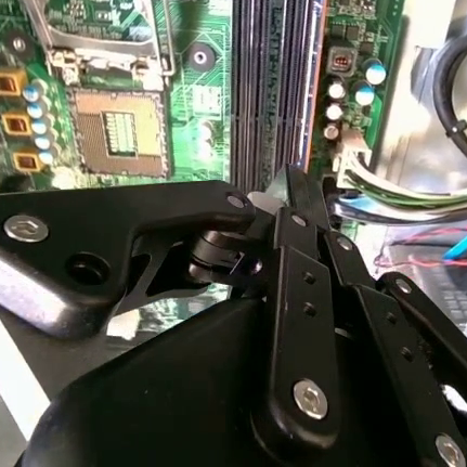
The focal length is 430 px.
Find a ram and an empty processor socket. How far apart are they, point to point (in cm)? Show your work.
Ram: at (290, 77), depth: about 17.8 cm
Empty processor socket: at (117, 131), depth: about 19.7 cm
Difference across the image: about 8.2 cm
Depth difference = 19.7 - 17.8 = 1.9 cm
Distance = sqrt(difference across the image^2 + depth difference^2) = sqrt(8.2^2 + 1.9^2) = 8.4 cm
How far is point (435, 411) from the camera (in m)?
0.072
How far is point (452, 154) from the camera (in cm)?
21.9
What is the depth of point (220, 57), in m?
0.180
